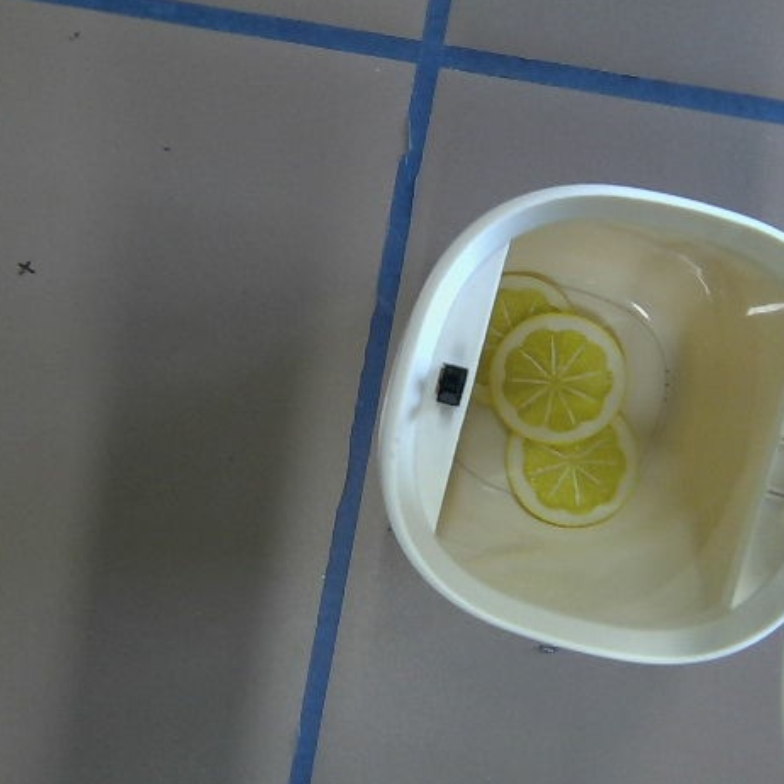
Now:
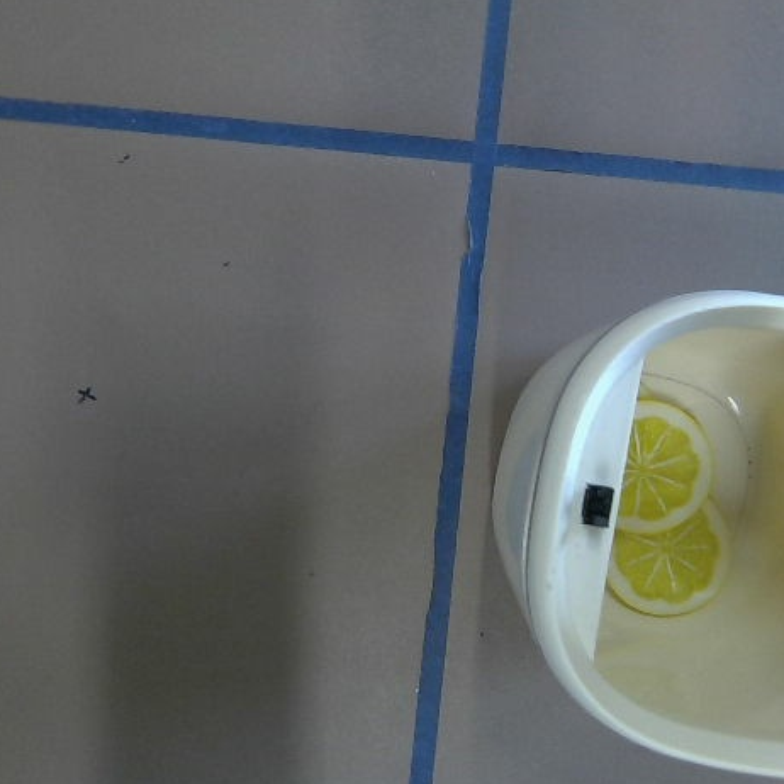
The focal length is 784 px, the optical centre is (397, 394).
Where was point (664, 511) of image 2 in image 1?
[573, 424]
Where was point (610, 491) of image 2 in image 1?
[464, 371]
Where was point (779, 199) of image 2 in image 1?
[725, 121]
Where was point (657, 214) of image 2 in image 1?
[599, 128]
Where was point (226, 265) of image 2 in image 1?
[167, 150]
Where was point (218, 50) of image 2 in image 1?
out of view
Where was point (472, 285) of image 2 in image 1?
[407, 187]
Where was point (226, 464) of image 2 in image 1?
[156, 345]
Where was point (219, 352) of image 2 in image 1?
[155, 235]
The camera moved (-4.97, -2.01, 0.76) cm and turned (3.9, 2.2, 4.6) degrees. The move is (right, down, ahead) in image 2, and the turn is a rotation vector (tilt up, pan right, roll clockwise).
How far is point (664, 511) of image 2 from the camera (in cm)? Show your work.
Match in image 1: (573, 424)
Lens distortion: small
With the camera's turn undone = (573, 424) rotated by (-3.9, -2.2, -4.6) degrees = (546, 464)
Disparity in x = 546 − 664 = -118 px
Pixels from centre = 546 − 397 = 149 px
Depth = (focal length × move right − pixels from centre × move ahead) / disparity = (784 × (-4.97) − 149 × 0.76) / (-118) = (-3896.48 − 113.24) / (-118) = -4009.72 / (-118) = 34.0 cm
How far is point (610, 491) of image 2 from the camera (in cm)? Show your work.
Match in image 1: (464, 371)
Lens distortion: small
With the camera's turn undone = (464, 371) rotated by (-3.9, -2.2, -4.6) degrees = (434, 420)
Disparity in x = 434 − 610 = -176 px
Pixels from centre = 434 − 397 = 37 px
Depth = (focal length × move right − pixels from centre × move ahead) / disparity = (784 × (-4.97) − 37 × 0.76) / (-176) = (-3896.48 − 28.12) / (-176) = -3924.6 / (-176) = 22.3 cm
